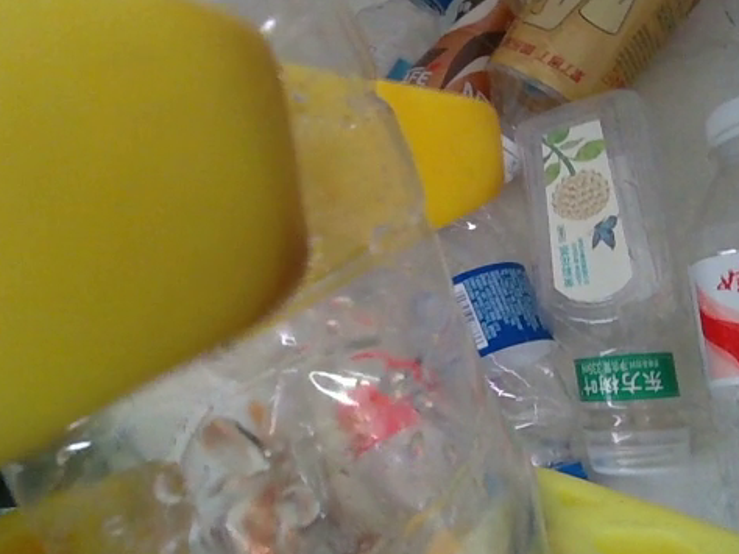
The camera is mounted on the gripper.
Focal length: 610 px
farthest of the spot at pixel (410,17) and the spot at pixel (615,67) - The spot at pixel (410,17).
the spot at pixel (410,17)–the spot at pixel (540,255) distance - 19 cm.
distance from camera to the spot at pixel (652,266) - 25 cm.
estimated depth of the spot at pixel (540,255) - 28 cm.
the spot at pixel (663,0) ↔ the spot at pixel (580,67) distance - 5 cm.
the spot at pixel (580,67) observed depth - 29 cm.
